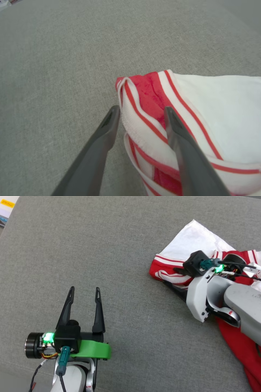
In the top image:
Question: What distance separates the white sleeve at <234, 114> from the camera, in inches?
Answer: The depth of the white sleeve at <234, 114> is 4.9 inches.

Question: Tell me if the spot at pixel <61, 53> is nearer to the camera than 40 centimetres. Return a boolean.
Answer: true

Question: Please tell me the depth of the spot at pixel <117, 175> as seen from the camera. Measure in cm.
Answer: From the lens, the spot at pixel <117, 175> is about 11.5 centimetres away.

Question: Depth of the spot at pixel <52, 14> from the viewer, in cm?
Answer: The spot at pixel <52, 14> appears at a camera distance of 25.1 centimetres.

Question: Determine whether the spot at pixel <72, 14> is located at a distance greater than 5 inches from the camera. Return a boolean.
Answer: true

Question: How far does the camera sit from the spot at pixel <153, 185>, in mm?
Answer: The spot at pixel <153, 185> has a depth from the camera of 99 millimetres.

